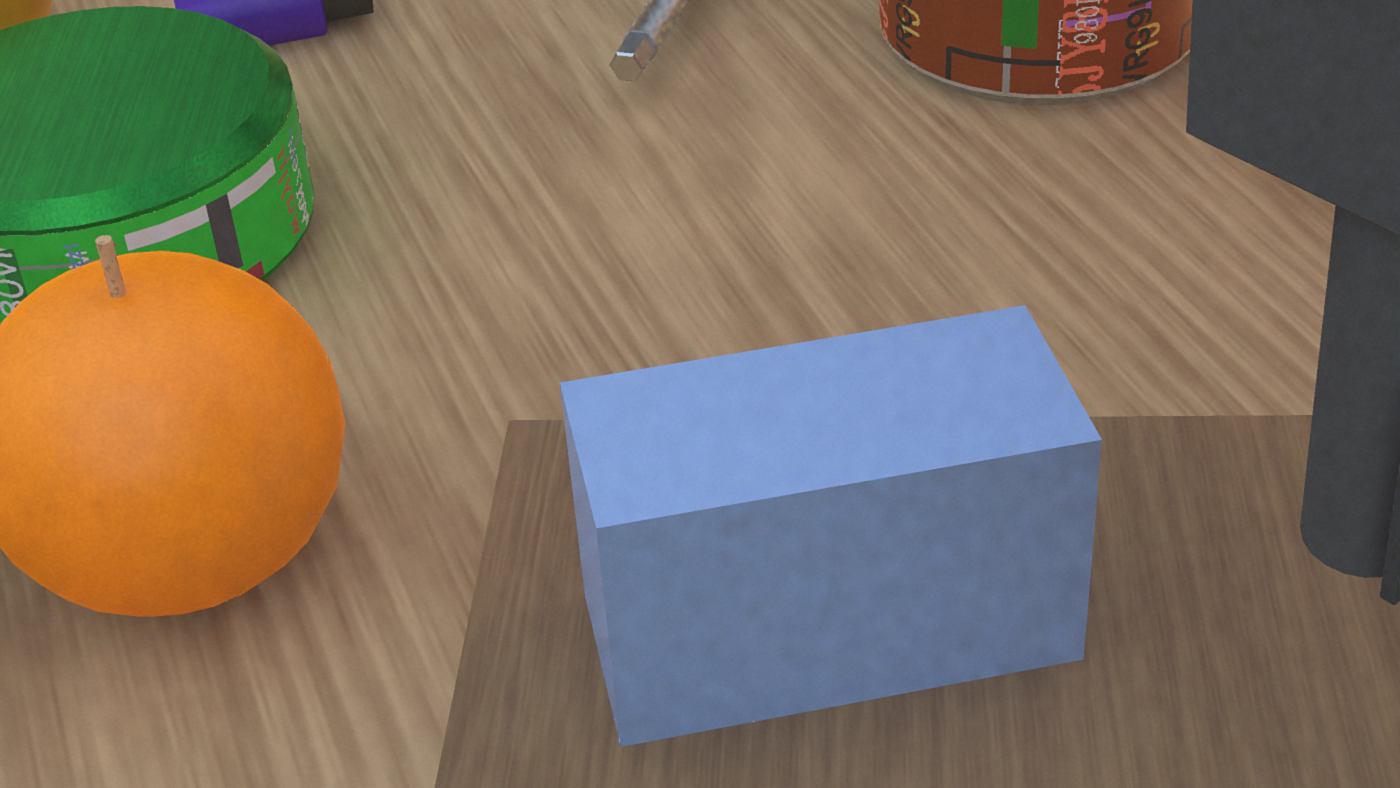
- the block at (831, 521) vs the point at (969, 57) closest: The block at (831, 521)
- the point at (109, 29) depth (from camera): 17.5 inches
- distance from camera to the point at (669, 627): 12.2 inches
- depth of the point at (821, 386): 12.5 inches
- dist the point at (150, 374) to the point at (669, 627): 3.5 inches
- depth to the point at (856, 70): 19.1 inches
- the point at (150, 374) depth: 12.6 inches
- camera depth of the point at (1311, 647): 13.1 inches
